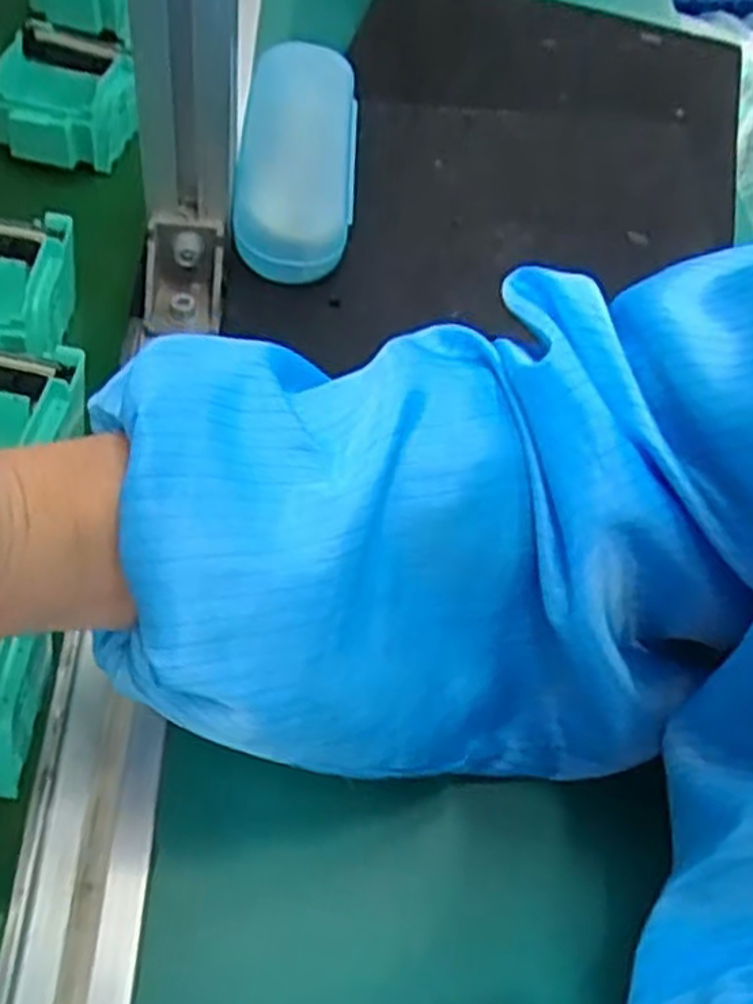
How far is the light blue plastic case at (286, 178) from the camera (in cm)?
45.8
